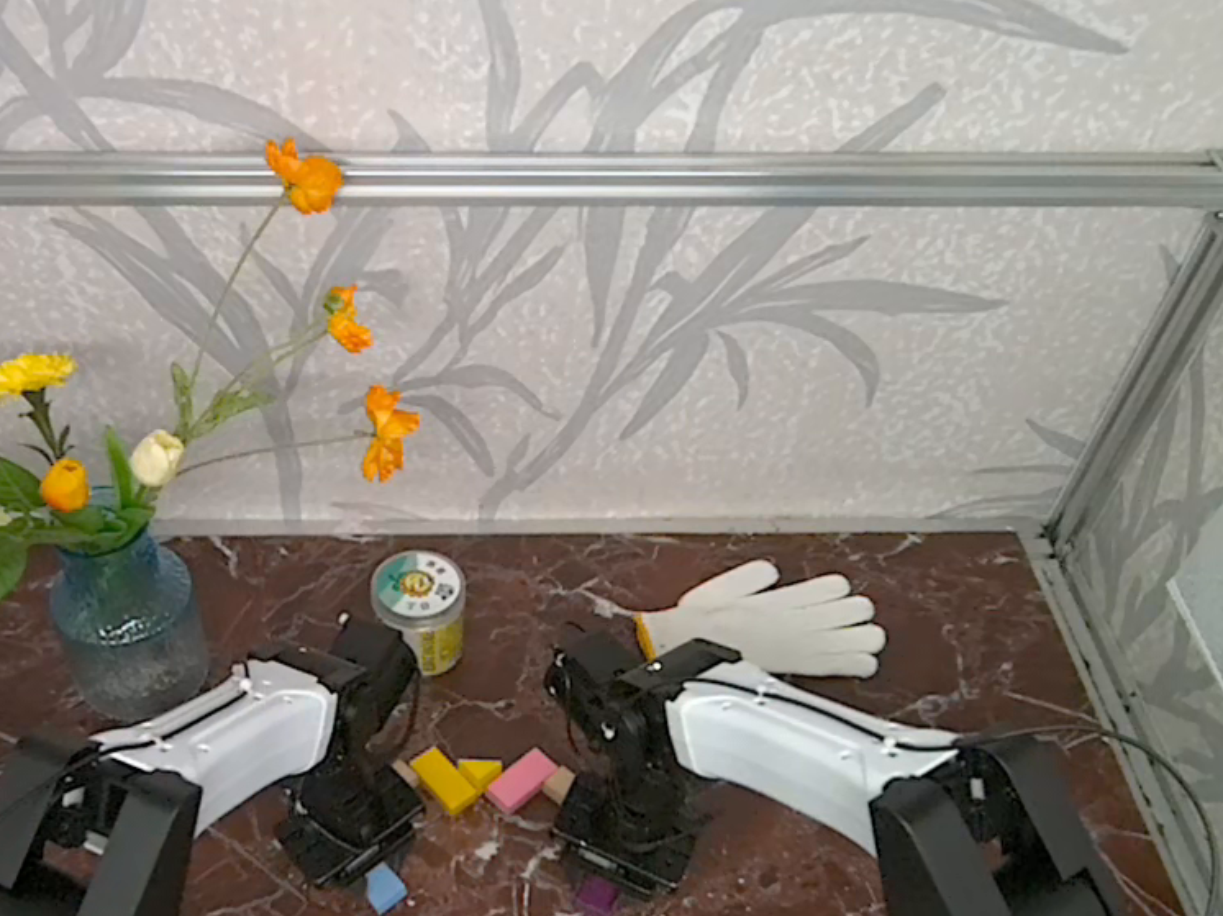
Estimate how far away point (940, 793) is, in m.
0.591
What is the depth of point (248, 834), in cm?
100.9
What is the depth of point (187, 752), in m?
0.604
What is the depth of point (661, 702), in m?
0.733
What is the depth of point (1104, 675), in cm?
116.2
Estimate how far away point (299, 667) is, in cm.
74.4
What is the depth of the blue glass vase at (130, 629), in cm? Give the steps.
Physical size ~ 11.2 cm
Edges: (64, 645), (196, 613)
Size in the image = sqrt((196 - 64)**2 + (645 - 613)**2) = 136 px
Focal length ~ 1210 px
Depth = focal length * physical size / size in the image = 1210 * 11.2 / 136 = 99.6 cm
